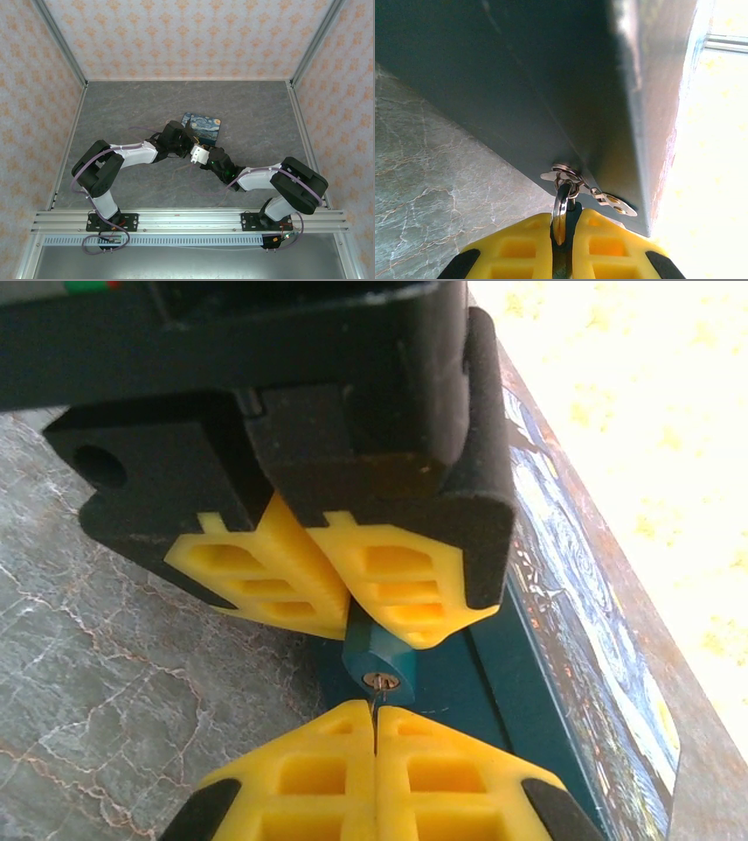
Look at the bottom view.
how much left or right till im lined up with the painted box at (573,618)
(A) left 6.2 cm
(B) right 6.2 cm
(B)
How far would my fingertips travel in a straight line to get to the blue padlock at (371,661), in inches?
0.5 in
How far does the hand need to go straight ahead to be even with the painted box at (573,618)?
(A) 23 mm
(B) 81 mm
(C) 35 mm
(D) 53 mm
(D)
